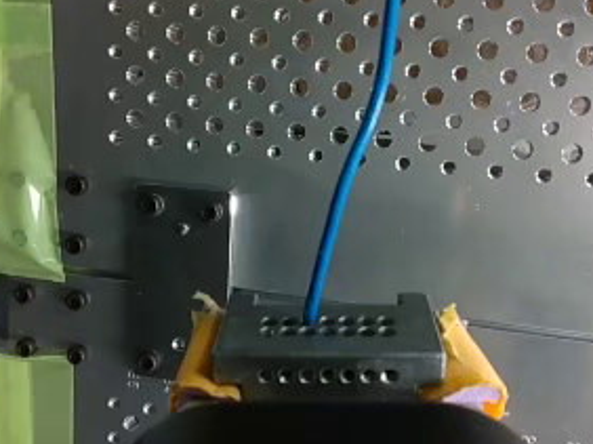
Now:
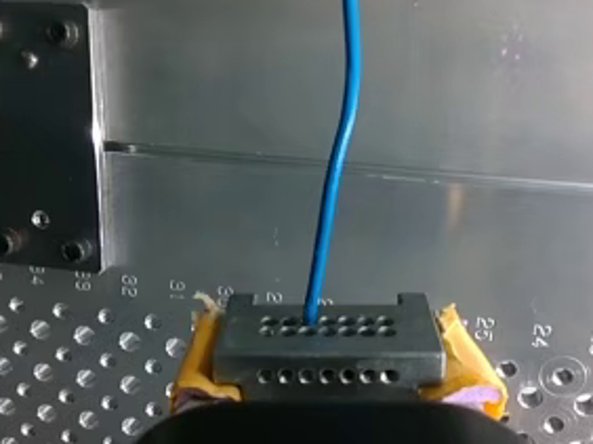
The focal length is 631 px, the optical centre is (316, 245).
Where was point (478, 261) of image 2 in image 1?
[523, 391]
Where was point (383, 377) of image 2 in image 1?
moved
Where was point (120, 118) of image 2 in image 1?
[248, 273]
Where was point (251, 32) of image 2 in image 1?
[352, 216]
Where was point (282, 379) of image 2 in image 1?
moved
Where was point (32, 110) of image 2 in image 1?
[181, 264]
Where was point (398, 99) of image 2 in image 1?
[462, 269]
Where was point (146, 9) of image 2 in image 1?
[274, 196]
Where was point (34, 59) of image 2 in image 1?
[187, 228]
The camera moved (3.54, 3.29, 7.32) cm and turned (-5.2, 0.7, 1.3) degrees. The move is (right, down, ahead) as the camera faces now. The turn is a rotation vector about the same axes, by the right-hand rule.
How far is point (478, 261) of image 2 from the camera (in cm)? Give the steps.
In image 1: (523, 391)
Lens distortion: small
Corrected for the turn = (523, 391) rotated by (5.2, -0.7, -1.3) degrees = (514, 327)
Disparity in y = 327 − 261 = 66 px
Pixels from centre = 327 − 245 = 82 px
Depth = (focal length × move down − pixels from centre × move ahead) ÷ disparity = (631 × 3.29 − 82 × 7.32) ÷ 66 = (2075.99 − 600.24) ÷ 66 = 1475.75 ÷ 66 = 22.4 cm
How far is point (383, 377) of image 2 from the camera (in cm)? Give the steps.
In image 1: it moved, so can't triangulate
Estimated depth ≈ 11.1 cm
